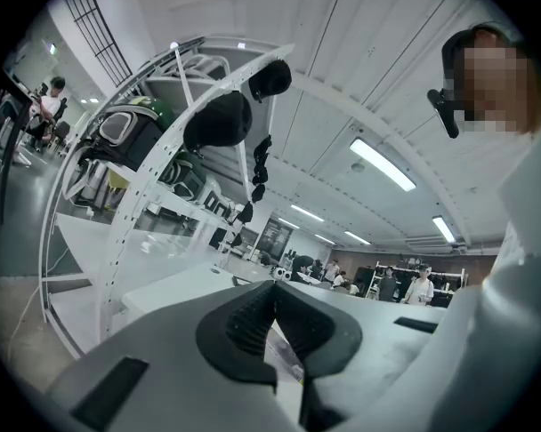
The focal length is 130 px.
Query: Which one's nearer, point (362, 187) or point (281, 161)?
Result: Point (362, 187)
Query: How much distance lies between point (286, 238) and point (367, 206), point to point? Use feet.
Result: Approx. 9.8 feet
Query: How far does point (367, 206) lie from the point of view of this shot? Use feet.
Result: Approx. 10.2 feet
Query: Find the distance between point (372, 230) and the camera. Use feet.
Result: Approx. 13.1 feet
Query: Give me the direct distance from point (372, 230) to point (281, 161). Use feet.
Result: Approx. 12.7 feet
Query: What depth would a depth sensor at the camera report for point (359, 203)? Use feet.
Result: Approx. 10.3 feet
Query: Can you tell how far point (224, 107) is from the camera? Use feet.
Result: Approx. 0.9 feet
